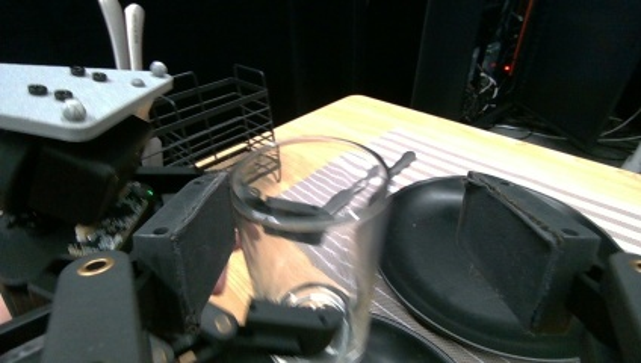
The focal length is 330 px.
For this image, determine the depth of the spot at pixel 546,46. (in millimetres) 1561 mm
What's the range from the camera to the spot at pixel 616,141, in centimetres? 148.9 cm
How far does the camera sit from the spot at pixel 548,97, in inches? 62.1 in
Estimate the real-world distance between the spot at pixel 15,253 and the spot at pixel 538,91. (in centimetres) 200.9 cm
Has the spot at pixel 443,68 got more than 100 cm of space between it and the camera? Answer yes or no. yes
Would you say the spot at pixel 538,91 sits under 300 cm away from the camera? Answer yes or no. yes
